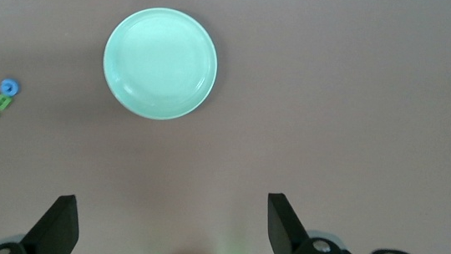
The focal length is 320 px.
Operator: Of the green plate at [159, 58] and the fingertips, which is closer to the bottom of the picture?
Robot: the fingertips
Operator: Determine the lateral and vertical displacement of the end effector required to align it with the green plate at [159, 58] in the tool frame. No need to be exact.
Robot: left by 47 millimetres and up by 54 millimetres
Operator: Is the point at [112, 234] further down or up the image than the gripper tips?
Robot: down
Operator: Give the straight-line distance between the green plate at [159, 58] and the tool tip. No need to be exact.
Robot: 439 millimetres
